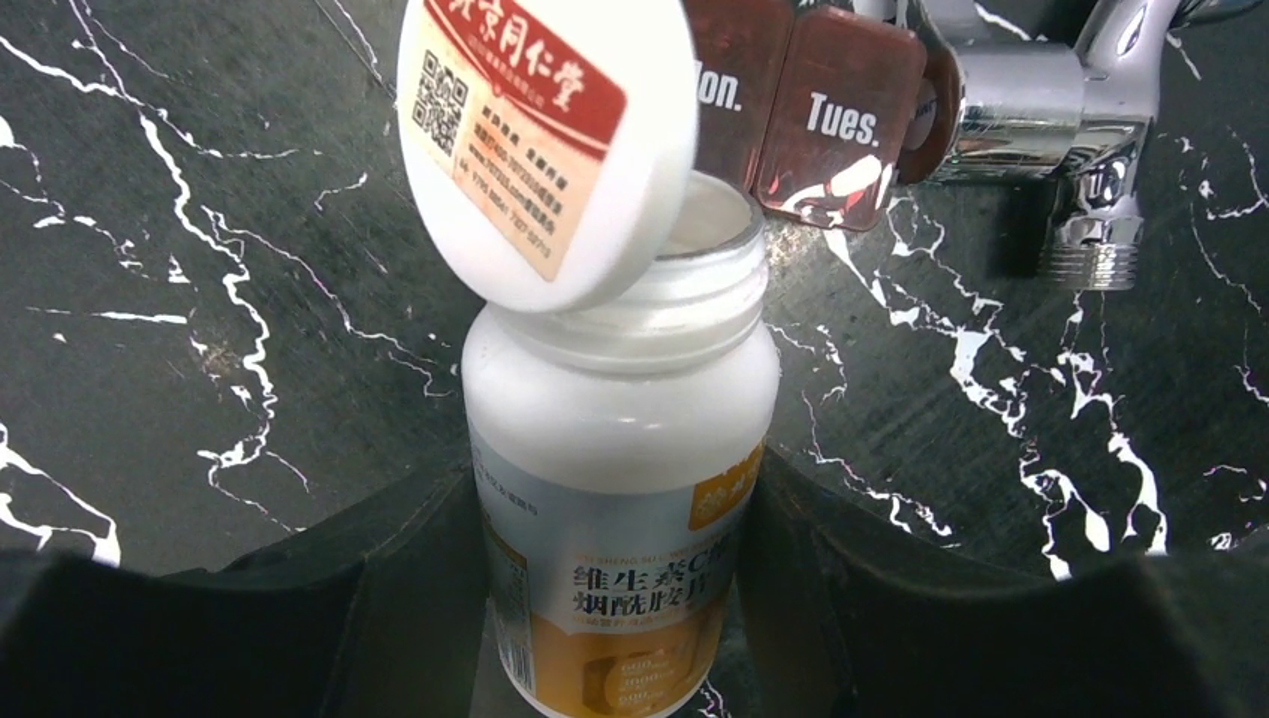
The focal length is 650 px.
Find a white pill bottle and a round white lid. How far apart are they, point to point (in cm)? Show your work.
White pill bottle: pixel (605, 243), depth ≈ 5.9 cm
Round white lid: pixel (543, 83), depth ≈ 5.6 cm
Difference across the image ≈ 1.5 cm
Depth difference = 5.9 - 5.6 = 0.3 cm
Distance = √(difference across the image² + depth difference²) = √(1.5² + 0.3²) = 1.5 cm
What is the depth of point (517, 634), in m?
0.118
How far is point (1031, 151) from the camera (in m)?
0.131
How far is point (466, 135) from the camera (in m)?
0.065
